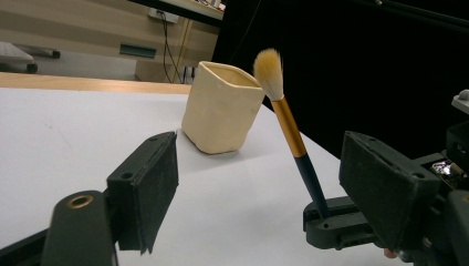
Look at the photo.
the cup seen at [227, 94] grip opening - 9.6 centimeters
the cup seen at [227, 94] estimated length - 13.9 centimeters
